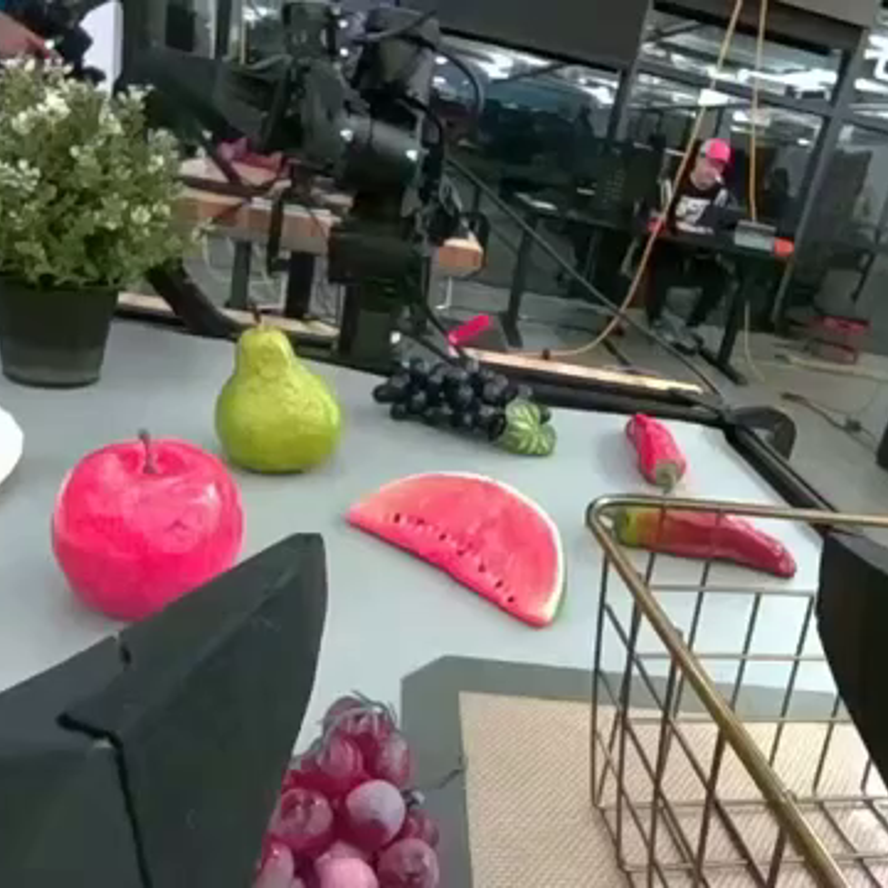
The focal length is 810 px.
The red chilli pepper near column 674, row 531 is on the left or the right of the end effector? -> Right.
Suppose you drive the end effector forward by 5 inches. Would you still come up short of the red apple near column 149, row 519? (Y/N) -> Y.
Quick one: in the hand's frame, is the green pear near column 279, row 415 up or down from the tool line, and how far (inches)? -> Down by 4.1 inches.
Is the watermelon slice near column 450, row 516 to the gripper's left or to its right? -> Left.
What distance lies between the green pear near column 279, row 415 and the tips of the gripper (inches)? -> 16.7 inches.
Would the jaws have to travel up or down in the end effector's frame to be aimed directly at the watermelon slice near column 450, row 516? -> Down.
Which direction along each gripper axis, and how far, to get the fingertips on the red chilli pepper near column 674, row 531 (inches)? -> Right by 3.7 inches / down by 7.2 inches / forward by 14.8 inches.
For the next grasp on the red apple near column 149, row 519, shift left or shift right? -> Left.
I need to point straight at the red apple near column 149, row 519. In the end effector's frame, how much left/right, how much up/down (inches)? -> Left by 6.4 inches / down by 3.6 inches.
